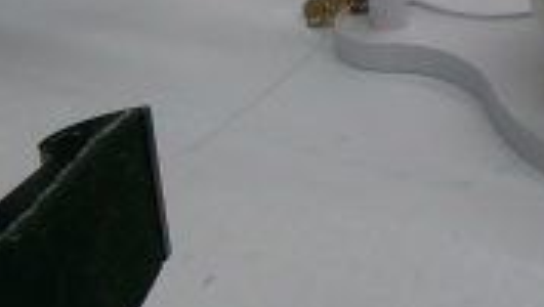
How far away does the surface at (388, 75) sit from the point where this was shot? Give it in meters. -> 0.329 m
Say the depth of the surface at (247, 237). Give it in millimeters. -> 250 mm
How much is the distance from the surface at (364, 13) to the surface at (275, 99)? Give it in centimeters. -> 7.6 cm
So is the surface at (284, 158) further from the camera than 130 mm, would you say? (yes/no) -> yes
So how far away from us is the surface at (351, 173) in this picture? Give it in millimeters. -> 271 mm
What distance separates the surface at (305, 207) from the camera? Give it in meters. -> 0.258 m
